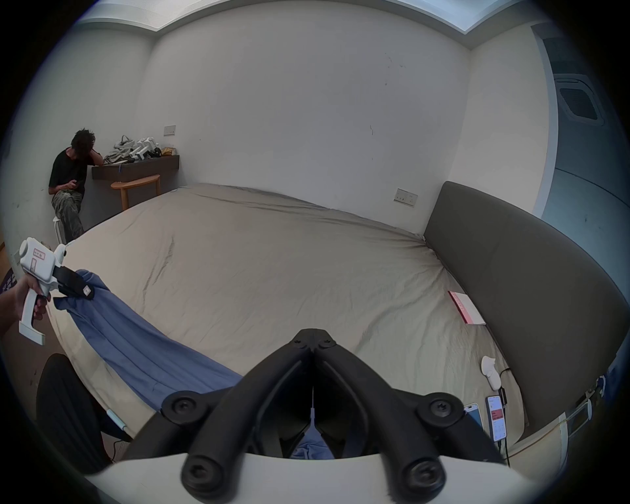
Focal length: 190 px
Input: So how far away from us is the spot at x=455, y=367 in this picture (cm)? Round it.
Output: 38 centimeters
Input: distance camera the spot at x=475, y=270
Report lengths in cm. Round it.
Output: 71 centimeters
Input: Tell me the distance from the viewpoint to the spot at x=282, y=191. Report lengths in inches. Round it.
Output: 55 inches
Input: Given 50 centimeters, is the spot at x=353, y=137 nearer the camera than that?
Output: no
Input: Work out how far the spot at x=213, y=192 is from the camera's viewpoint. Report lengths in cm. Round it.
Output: 121 centimeters
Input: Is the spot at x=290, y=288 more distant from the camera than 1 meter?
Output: no
